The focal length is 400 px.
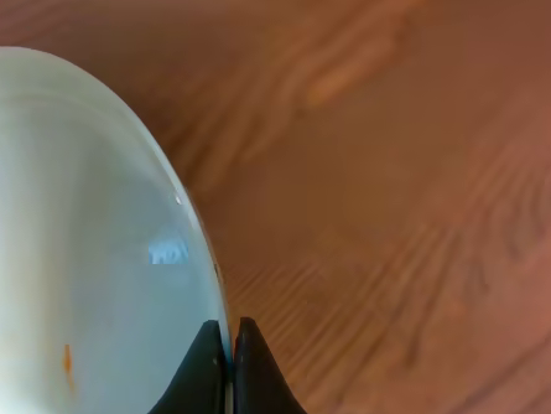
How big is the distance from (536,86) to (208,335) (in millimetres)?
386

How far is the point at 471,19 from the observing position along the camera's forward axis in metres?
0.378

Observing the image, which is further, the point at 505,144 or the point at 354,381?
the point at 505,144

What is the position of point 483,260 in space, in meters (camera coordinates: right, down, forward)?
(0.148, 0.039, 0.308)

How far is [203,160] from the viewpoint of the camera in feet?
0.982

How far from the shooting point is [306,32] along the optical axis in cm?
34.9

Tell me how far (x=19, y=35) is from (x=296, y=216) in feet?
0.894

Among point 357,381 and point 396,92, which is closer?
point 357,381

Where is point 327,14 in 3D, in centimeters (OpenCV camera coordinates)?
(4.4, -16.8, 35.8)

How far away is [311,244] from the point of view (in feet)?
0.959

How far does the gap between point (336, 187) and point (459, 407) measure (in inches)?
6.50

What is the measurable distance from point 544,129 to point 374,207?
0.162 m

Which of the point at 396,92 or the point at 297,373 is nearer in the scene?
the point at 297,373

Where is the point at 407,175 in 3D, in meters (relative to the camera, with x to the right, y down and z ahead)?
(0.099, -0.024, 0.321)

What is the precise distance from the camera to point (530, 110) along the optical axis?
35.6cm

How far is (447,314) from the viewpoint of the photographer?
0.958 feet

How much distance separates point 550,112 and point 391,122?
0.442 ft

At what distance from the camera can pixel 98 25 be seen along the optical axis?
322 mm

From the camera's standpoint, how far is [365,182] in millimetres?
314

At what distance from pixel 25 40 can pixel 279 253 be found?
271 mm

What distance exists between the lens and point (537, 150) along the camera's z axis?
0.345 meters
